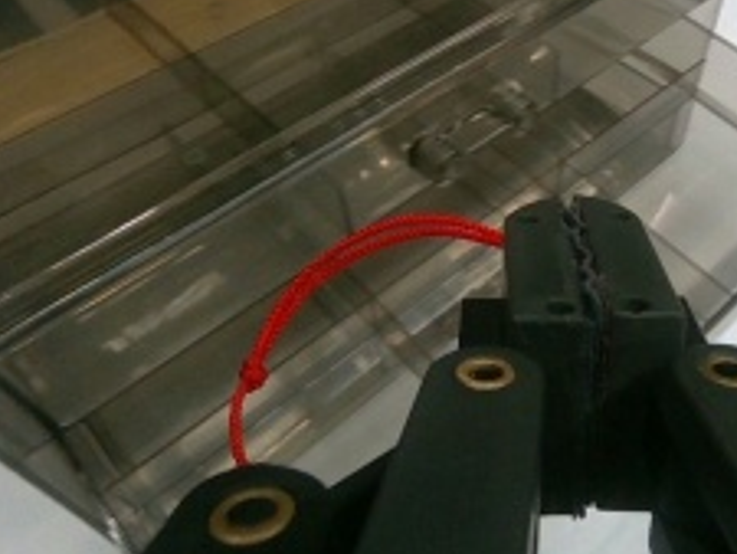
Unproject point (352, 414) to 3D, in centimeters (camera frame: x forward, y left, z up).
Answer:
(22.7, 0.4, -4.2)

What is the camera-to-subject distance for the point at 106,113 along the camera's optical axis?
0.20m

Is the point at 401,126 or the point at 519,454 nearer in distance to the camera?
the point at 519,454

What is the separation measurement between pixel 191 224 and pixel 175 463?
0.07 m

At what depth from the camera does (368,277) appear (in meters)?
0.19

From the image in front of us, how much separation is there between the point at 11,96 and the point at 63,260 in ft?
0.30

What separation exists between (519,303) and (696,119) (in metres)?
0.24

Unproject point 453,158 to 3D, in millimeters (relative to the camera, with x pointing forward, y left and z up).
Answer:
(166, -20, 28)

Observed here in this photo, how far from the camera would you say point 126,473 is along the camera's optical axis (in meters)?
0.18

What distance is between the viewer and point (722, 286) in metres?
0.23

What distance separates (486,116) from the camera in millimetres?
173

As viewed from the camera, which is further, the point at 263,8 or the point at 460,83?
the point at 263,8

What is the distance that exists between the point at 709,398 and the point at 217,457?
153 mm

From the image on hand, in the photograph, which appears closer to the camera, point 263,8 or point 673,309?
point 673,309

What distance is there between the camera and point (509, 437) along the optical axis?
0.06 metres

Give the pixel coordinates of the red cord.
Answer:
[325, 263]

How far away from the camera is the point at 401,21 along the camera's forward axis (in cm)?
22.1

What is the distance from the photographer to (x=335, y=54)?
21.2cm
